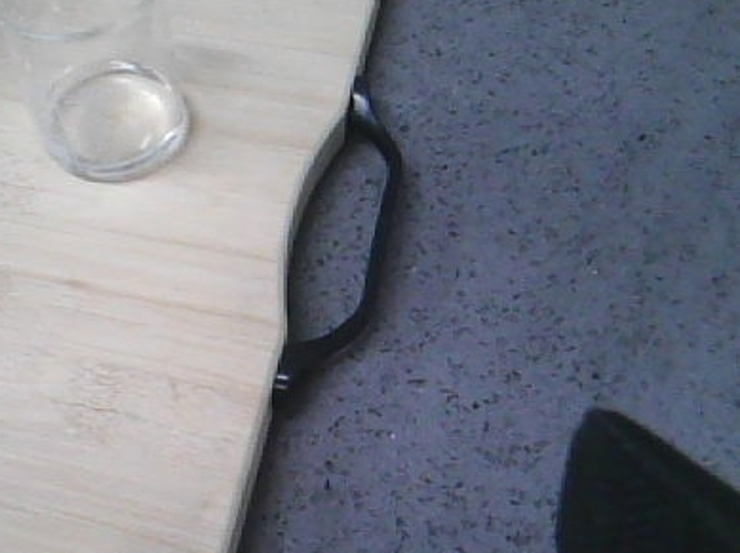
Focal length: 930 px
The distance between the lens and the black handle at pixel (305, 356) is 24 cm.
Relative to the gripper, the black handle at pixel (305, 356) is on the right.
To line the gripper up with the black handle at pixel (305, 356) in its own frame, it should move 1 cm right and 4 cm down.
